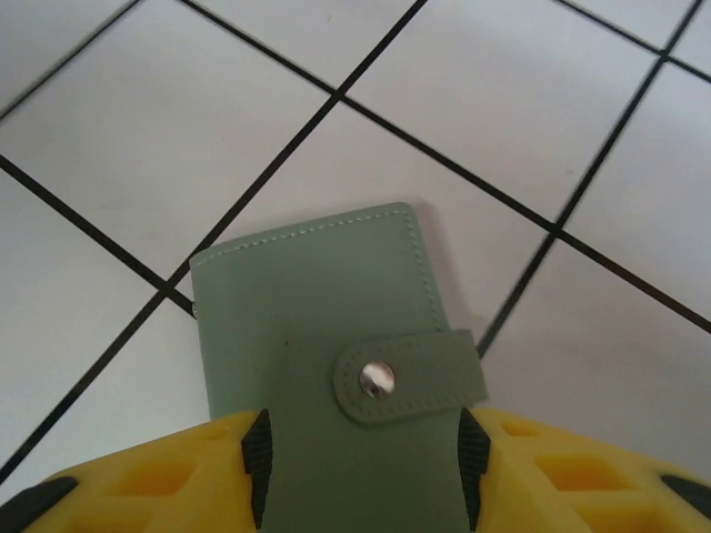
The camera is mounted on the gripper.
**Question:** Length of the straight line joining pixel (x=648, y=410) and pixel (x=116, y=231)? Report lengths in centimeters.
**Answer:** It's about 19.2 cm.

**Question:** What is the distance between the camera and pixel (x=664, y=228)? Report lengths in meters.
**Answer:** Approximately 0.162 m.

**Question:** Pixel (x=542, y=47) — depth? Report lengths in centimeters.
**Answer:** 18.5 cm from the camera.

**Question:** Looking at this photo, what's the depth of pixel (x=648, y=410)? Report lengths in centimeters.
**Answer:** The camera is 14.2 cm from pixel (x=648, y=410).

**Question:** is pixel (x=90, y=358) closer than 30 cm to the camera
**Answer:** Yes.

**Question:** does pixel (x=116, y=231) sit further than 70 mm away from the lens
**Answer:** Yes.

